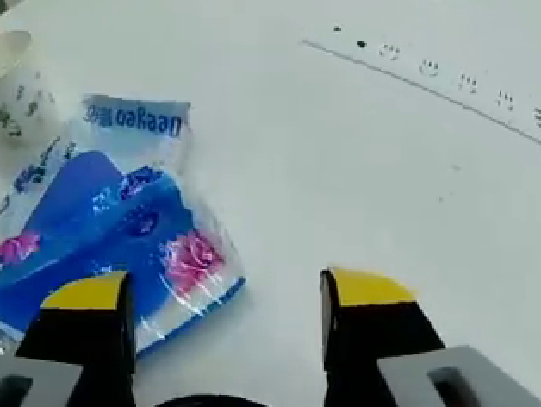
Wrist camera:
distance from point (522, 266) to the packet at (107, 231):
26.8 cm
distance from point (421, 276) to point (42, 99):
30.0 cm
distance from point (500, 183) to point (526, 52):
22.2 cm
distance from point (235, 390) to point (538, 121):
33.6 cm
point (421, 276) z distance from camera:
21.4 cm
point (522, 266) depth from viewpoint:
21.0 cm
